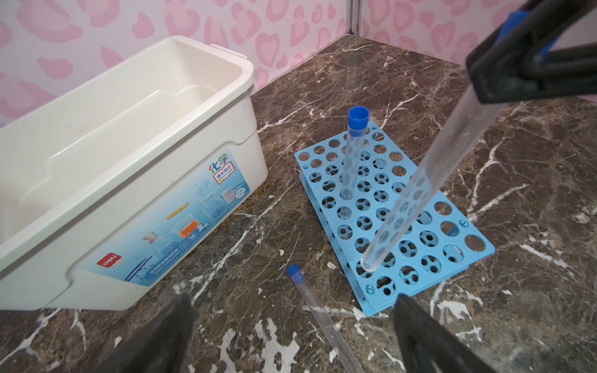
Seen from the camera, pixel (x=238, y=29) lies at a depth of 0.462 meters.
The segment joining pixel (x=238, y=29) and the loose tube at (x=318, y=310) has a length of 0.527 meters.
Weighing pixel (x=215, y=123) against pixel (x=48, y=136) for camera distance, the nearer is pixel (x=215, y=123).
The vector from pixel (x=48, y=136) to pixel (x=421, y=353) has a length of 0.454 meters.
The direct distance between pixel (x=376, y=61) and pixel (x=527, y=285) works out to 0.469 meters.
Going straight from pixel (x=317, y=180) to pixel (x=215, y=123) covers 0.140 meters.
